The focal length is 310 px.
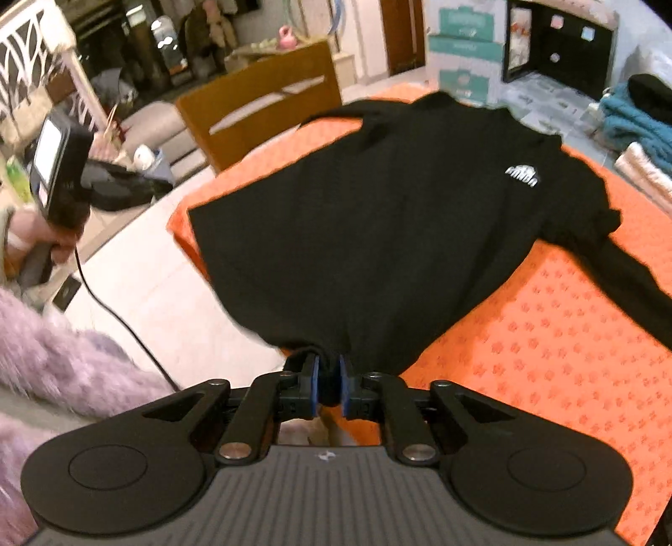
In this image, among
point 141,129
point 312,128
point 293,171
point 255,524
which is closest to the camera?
point 255,524

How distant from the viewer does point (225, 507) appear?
0.040 meters

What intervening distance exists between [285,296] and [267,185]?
20.7 centimetres

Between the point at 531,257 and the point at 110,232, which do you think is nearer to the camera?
the point at 531,257

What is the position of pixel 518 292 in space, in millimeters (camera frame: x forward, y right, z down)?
(296, 209, 9)

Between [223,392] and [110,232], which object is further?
[110,232]

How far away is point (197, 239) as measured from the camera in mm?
411

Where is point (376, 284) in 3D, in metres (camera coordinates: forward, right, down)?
(0.327, 0.052, 0.001)

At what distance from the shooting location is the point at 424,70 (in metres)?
2.623

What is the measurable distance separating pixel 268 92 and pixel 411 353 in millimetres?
712

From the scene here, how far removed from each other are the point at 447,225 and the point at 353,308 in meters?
0.157

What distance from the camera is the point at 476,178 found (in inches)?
15.58

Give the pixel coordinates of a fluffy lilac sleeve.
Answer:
(76, 366)

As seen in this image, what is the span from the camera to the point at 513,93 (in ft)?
1.886

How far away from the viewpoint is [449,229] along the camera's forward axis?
35.1cm

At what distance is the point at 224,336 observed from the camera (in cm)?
114.9

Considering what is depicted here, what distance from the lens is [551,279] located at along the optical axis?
296 mm

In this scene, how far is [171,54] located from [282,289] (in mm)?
4523
